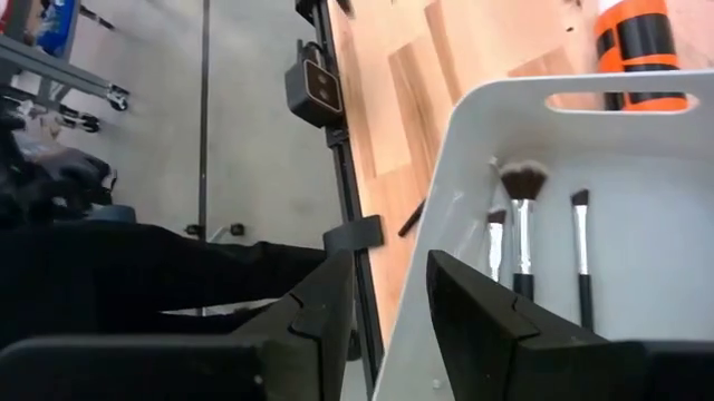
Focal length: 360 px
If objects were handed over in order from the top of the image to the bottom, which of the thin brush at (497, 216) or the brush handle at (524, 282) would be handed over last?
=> the brush handle
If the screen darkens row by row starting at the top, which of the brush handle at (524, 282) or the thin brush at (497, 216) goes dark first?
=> the thin brush
